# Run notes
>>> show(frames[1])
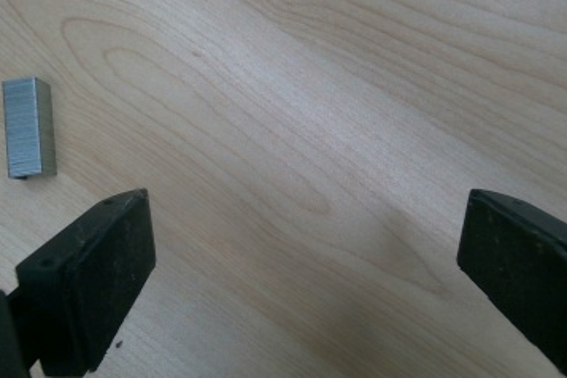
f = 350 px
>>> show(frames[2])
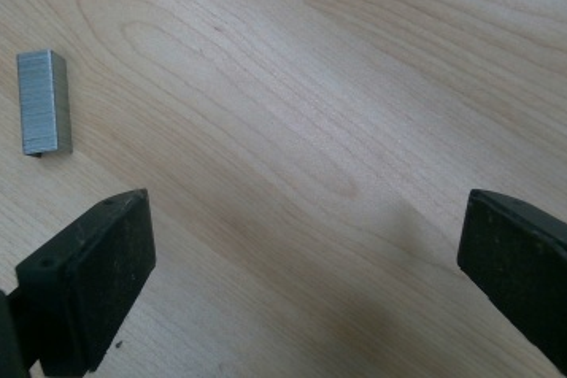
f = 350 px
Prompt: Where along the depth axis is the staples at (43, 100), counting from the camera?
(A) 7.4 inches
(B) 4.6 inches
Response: (B) 4.6 inches

